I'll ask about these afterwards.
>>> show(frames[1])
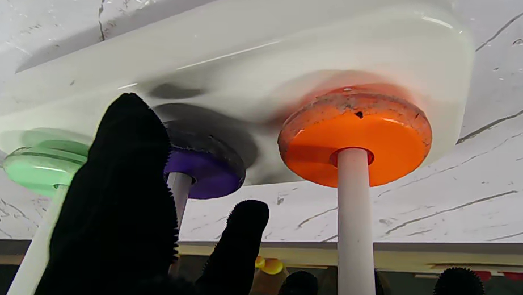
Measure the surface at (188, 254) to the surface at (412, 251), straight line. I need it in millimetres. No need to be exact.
451mm
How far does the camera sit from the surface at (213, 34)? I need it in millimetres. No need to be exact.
95mm
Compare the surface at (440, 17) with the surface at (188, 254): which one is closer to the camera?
the surface at (440, 17)
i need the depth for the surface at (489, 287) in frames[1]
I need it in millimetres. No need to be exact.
483mm
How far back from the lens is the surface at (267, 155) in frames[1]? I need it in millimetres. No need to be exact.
129mm
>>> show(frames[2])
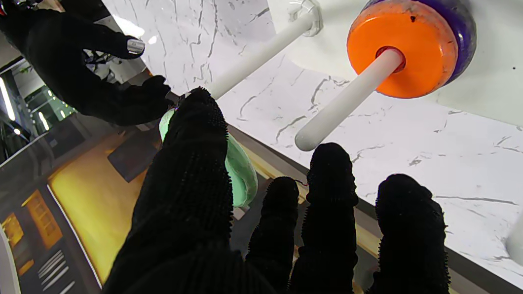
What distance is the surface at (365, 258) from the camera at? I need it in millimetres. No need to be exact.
550mm
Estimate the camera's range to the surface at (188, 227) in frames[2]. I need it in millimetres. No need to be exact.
63mm
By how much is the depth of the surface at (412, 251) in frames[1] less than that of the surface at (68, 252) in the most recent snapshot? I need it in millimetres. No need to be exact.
233mm
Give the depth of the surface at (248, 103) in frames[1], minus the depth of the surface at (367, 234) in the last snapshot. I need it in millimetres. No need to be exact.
-467mm
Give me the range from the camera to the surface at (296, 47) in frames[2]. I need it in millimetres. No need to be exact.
209mm
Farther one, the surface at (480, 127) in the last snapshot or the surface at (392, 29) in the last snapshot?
the surface at (480, 127) in the last snapshot
